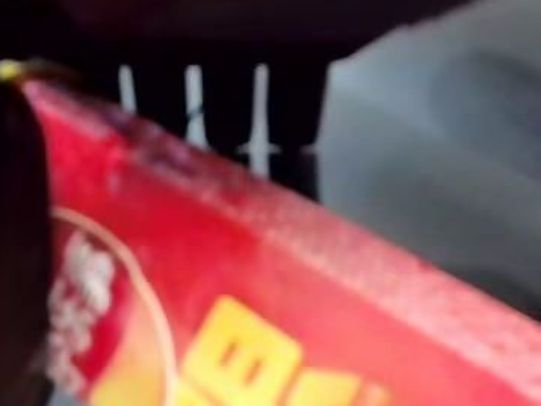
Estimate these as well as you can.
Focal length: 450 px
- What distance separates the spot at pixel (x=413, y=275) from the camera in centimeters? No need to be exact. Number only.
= 8
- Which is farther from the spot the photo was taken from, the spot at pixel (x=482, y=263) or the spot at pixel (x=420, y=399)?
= spot at pixel (x=482, y=263)
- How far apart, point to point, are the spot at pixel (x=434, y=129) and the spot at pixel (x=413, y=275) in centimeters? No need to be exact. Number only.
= 21
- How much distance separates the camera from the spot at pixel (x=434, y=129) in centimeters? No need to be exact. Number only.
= 27
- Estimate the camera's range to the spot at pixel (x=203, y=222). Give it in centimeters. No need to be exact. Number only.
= 8
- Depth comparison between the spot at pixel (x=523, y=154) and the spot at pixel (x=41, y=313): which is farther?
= spot at pixel (x=523, y=154)
